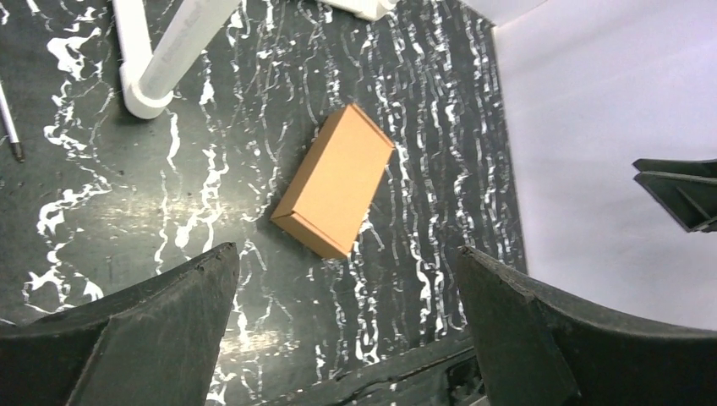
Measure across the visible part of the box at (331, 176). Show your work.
True size: about 10.1 cm
Opposite edges: (303, 160), (372, 199)
Size in the image = sqrt((372 - 303)^2 + (199 - 160)^2) = 79 px
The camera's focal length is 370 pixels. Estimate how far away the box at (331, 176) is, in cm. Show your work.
Distance = focal length * true size / size in the image = 370 * 10.1 / 79 = 47.3 cm
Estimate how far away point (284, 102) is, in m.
0.473
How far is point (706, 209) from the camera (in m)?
0.398
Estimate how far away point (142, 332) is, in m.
0.080
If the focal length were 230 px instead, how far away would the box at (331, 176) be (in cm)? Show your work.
Distance = focal length * true size / size in the image = 230 * 10.1 / 79 = 29.4 cm
